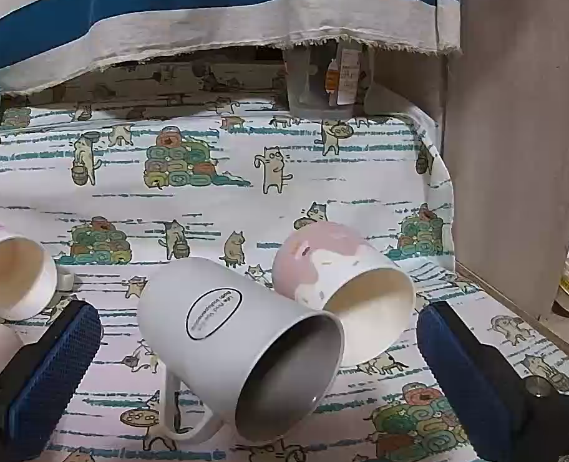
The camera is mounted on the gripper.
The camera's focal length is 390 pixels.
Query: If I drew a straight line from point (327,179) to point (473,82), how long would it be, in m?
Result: 0.20 metres
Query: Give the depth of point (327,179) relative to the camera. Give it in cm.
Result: 43 centimetres
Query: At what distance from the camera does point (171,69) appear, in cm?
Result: 49 centimetres
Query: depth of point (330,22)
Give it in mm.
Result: 304 millimetres
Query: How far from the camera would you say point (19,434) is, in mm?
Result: 57 millimetres
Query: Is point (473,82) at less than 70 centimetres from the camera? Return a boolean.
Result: true
